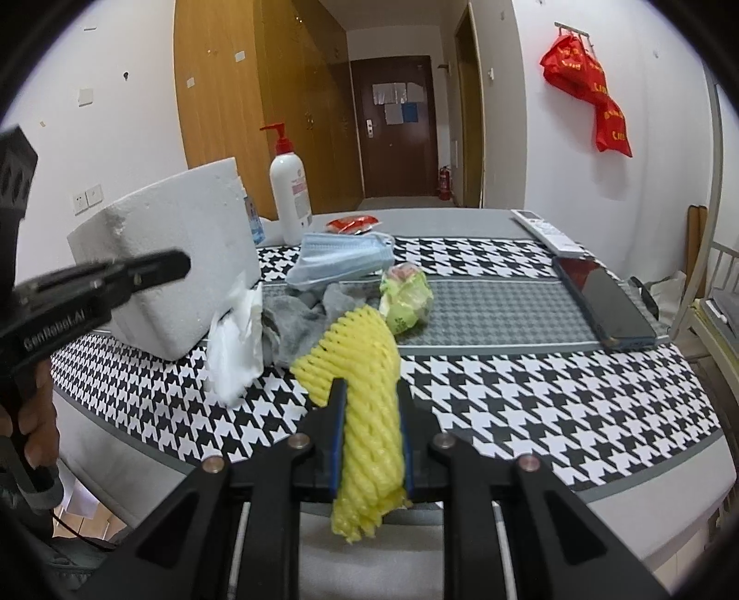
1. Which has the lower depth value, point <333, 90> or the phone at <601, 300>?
The closer one is the phone at <601, 300>.
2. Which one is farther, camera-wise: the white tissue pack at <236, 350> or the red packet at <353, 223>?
Looks like the red packet.
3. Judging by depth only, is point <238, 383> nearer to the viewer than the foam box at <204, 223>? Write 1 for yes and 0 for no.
1
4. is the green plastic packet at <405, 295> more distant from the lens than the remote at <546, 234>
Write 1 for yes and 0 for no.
0
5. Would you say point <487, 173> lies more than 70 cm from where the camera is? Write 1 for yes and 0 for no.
1
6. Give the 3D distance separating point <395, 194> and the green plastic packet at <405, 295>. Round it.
Around 384 cm, point to point.
